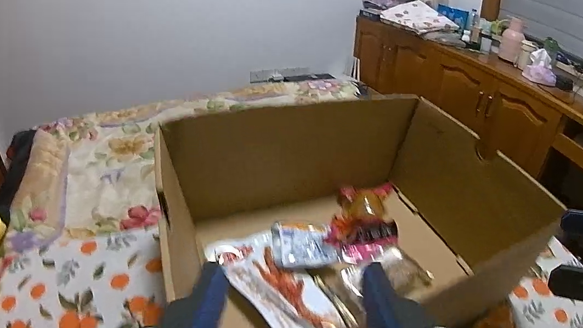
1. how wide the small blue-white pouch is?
0.063 meters
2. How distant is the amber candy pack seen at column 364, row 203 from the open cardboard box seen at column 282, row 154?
0.103 meters
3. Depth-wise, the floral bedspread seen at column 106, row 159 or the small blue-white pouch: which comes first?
the small blue-white pouch
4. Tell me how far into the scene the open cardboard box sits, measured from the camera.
0.360 meters
